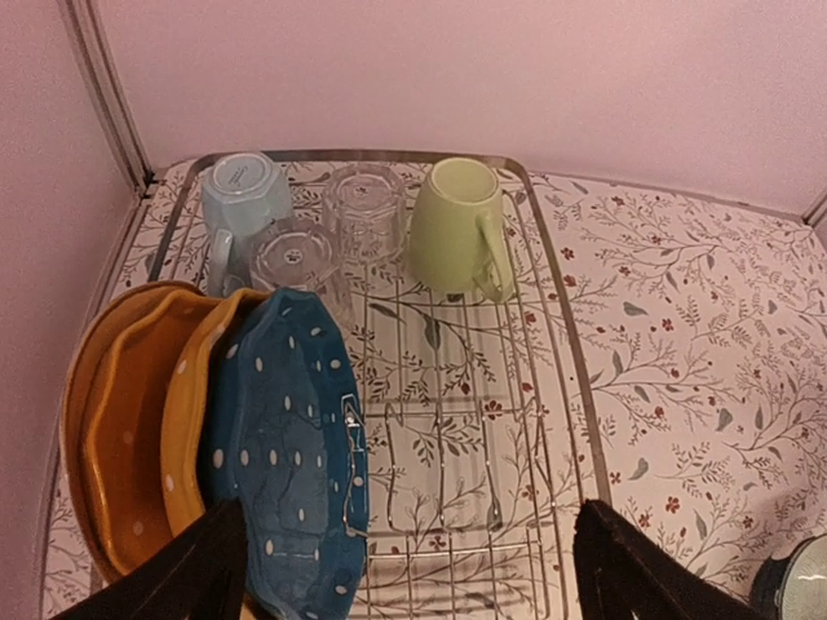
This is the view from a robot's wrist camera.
If the image were rotated 180 degrees, which side of the light blue mug @ 246,194 would the pale green mug @ 458,255 be on, left or right? left
Picture this frame reflected across its horizontal center line. On which side of the light blue mug @ 246,194, left or right, does the pale green mug @ 458,255 land? right
